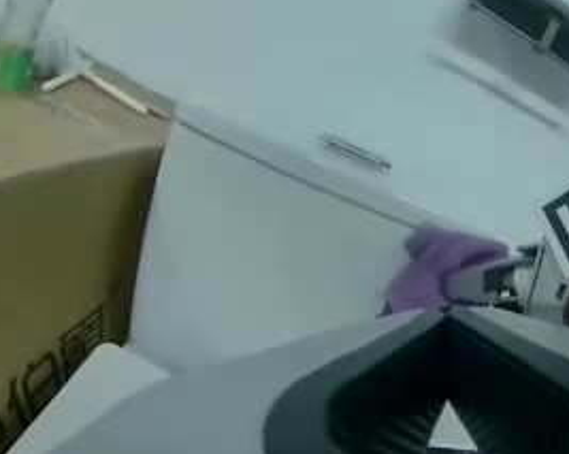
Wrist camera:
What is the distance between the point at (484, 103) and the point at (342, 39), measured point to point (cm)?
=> Straight line: 28.1 centimeters.
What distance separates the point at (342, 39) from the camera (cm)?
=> The depth is 48.7 centimeters.
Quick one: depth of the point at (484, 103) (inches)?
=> The camera is 17.9 inches from the point at (484, 103).
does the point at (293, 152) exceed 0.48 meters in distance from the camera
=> Nope
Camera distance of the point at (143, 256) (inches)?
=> The depth is 15.9 inches.
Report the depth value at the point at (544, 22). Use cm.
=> 32.7 centimeters from the camera.
